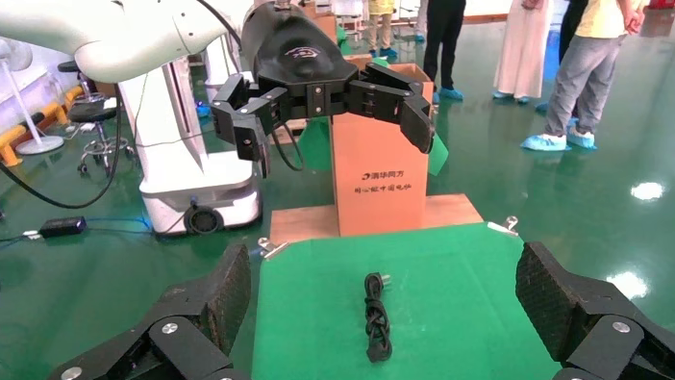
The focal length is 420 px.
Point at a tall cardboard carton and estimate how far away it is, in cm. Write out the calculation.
Position in the image: (380, 164)
Edges: (335, 175), (427, 171)
Apparent size = sqrt((427 - 335)^2 + (175 - 171)^2) = 92 px
Real size: about 40.2 cm
Distance from the camera = focal length * real size / apparent size = 420 * 40.2 / 92 = 183.5 cm
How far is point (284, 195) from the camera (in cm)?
256.6
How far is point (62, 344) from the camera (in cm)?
171.7
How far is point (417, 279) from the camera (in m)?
0.88
